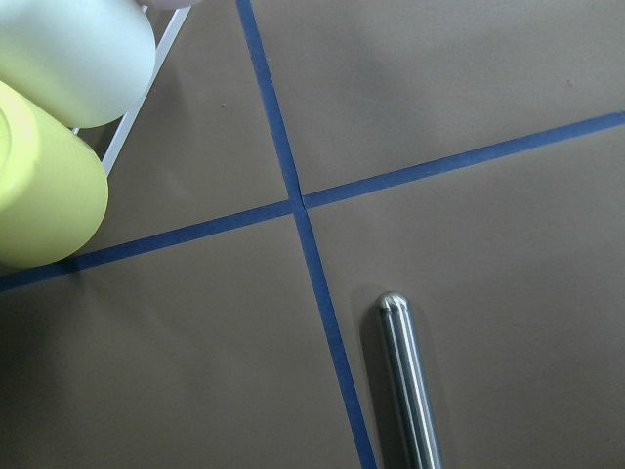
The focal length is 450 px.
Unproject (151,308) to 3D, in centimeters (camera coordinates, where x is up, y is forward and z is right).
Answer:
(-4.8, 30.6, -10.8)

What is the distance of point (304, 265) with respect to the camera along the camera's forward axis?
309 mm

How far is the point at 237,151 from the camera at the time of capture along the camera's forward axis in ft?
1.013

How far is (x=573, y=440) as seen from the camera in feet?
1.022

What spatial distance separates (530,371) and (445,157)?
0.519 ft

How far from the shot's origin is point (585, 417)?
312mm

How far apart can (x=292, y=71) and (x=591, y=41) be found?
21.1 cm

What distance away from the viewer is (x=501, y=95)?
1.031 feet

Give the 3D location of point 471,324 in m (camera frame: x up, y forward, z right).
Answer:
(-0.060, 0.311, 0.108)

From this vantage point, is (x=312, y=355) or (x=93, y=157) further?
(x=312, y=355)

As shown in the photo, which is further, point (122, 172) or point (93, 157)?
point (122, 172)

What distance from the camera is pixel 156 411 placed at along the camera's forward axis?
304 mm

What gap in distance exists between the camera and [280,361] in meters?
0.307

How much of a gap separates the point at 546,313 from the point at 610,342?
0.050m

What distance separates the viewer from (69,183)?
18.7 centimetres

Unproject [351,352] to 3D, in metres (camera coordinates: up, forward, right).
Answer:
(-0.078, 0.309, 0.026)

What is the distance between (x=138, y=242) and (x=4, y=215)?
149mm

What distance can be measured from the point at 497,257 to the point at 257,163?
17.7 centimetres

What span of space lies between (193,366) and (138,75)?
0.611ft

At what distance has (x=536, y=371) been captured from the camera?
31.2 centimetres

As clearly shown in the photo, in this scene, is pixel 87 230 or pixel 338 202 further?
pixel 338 202
